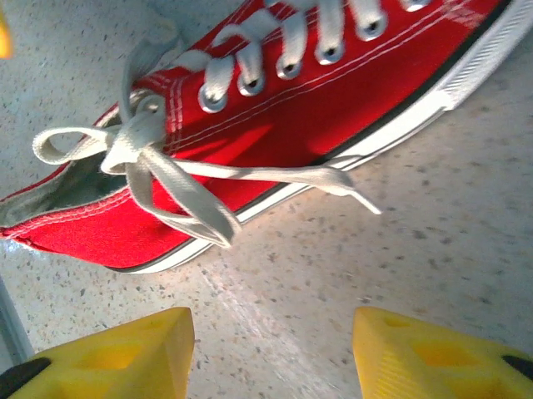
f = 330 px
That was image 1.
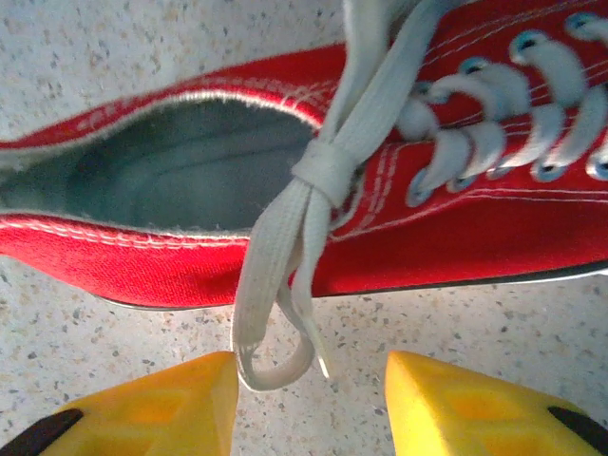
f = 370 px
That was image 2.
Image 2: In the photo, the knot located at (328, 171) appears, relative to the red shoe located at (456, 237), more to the left.
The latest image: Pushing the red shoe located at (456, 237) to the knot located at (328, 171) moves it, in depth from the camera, closer
